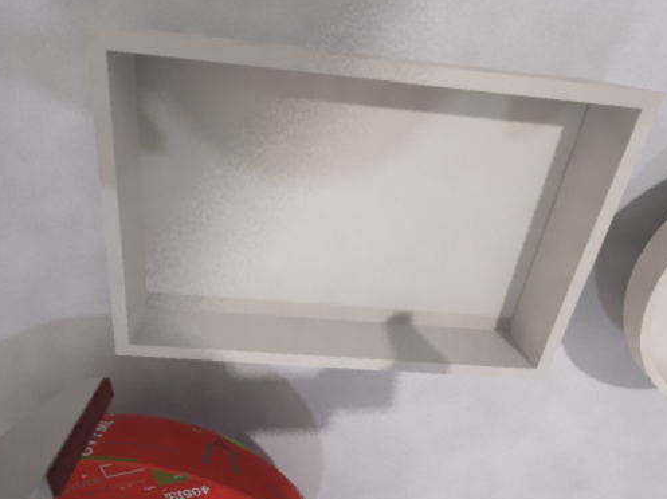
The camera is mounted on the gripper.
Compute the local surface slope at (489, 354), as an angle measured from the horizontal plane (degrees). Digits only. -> 90
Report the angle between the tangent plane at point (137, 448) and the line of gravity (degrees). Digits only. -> 4
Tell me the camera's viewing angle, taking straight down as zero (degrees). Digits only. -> 27
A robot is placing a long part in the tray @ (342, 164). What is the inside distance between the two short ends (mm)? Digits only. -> 123
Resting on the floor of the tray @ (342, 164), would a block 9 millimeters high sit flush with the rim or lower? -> Yep
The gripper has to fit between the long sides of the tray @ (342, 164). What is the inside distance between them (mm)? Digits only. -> 79
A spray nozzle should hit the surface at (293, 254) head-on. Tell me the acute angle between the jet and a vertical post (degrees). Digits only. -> 0
